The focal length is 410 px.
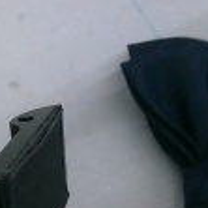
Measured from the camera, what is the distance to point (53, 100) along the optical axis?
166 millimetres

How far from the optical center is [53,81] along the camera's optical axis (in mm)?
169

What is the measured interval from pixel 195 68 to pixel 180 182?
0.142ft

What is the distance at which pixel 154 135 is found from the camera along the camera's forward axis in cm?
15.1

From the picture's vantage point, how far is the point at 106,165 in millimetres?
155

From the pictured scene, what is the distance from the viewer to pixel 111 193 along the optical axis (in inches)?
5.93

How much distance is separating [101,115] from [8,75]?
1.66 inches

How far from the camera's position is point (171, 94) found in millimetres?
149

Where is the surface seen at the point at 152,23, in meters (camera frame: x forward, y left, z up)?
(0.174, -0.021, 0.034)

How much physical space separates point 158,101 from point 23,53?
0.063m

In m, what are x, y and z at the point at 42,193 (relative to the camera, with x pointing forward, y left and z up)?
(0.088, 0.013, -0.019)

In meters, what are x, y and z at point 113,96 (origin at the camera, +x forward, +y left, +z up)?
(0.164, -0.004, 0.003)

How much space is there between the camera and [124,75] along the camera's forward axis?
0.151m

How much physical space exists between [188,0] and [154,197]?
8.6 centimetres

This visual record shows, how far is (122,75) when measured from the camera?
167 millimetres

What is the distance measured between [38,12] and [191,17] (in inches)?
2.61

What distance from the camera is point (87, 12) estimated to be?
0.178m
